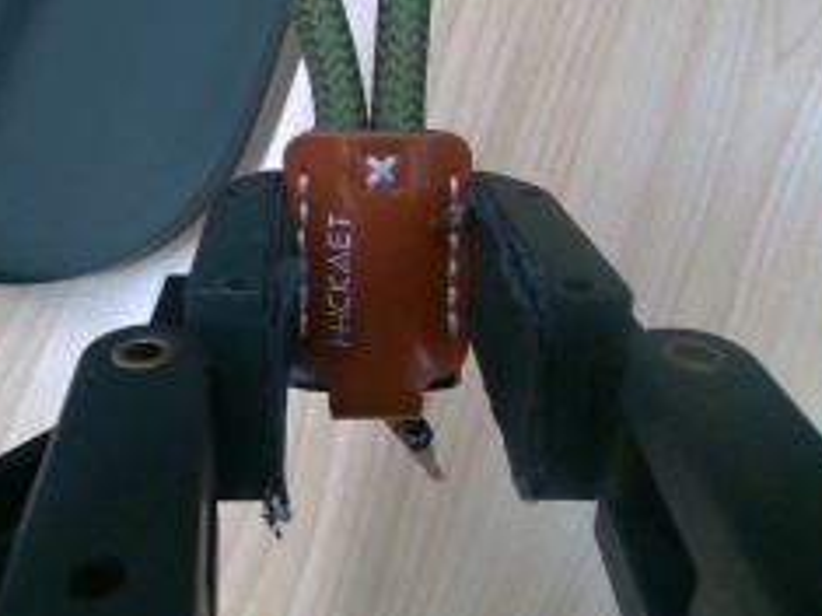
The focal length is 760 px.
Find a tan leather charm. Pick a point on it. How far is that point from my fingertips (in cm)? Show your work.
Where the fingertips would meet: pixel (362, 216), depth ≈ 10.8 cm
Tan leather charm: pixel (376, 183), depth ≈ 9.9 cm
Ahead = object depth − fingertip depth = 9.9 − 10.8 = -0.9 cm
Right of the fingertips ≈ 0.1 cm
Down from the fingertips ≈ -0.4 cm
Distance = √(ahead² + right² + down²) = √((-0.9)² + 0.1² + (-0.4)²) = 1.0 cm
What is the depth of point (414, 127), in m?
0.106
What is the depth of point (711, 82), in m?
0.261
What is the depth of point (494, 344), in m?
0.094
